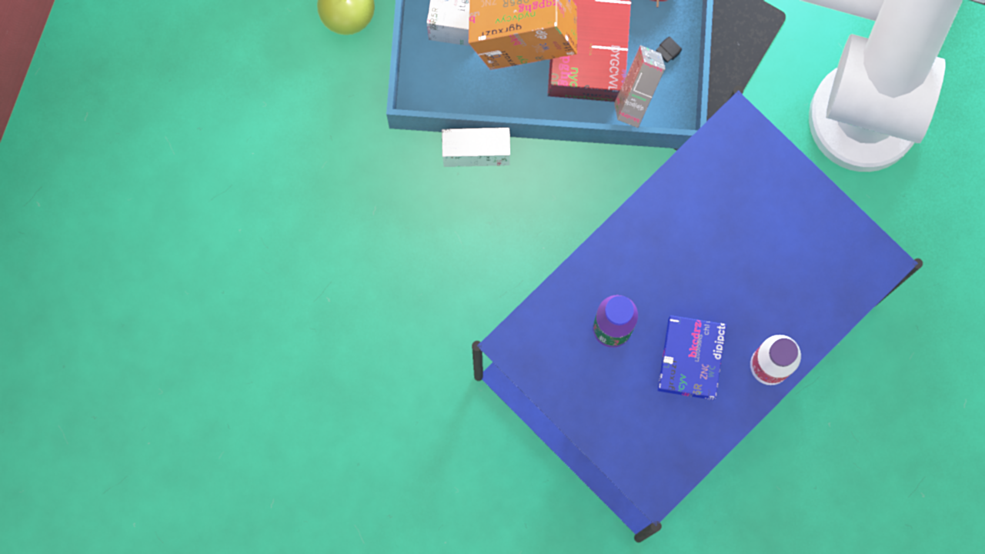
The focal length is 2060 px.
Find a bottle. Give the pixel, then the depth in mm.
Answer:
(615, 321), 2192 mm

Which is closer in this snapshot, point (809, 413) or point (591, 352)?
point (591, 352)

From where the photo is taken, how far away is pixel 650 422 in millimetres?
2307

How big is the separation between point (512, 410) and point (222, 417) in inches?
14.41

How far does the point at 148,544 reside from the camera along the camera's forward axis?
8.417 feet

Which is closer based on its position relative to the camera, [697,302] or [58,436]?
[697,302]

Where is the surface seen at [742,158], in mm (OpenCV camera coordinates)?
(287, -136, 2359)

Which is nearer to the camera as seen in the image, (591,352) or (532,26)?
(591,352)

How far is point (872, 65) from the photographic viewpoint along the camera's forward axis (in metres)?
2.44

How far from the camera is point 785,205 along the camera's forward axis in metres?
2.35

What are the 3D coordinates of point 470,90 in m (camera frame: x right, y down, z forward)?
(-0.028, -0.241, 2.659)

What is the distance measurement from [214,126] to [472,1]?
37.5 cm

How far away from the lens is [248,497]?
2575 millimetres

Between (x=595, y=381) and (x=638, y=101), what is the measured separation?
1.312 feet

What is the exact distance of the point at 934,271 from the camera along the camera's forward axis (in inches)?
103.33

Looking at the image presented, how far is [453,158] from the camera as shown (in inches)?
102.48

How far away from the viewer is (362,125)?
2.66 meters

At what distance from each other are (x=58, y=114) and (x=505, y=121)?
1.911ft
